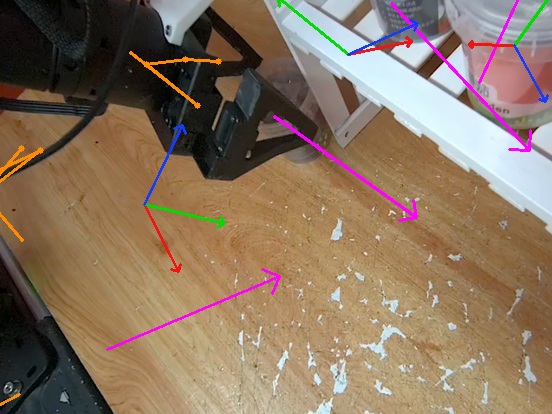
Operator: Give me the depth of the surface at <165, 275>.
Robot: That's 40.9 centimeters.
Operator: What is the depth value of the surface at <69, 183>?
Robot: 51.8 centimeters from the camera.
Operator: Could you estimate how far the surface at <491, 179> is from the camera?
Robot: Roughly 17.0 centimeters from the viewpoint.
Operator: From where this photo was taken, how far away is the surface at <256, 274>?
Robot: It's roughly 36.7 centimeters from the lens.
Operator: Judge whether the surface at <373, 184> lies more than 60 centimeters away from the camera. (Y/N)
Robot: N
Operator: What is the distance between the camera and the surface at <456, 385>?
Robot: Around 25.9 centimeters.
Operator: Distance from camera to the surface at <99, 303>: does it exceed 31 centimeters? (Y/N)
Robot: Y
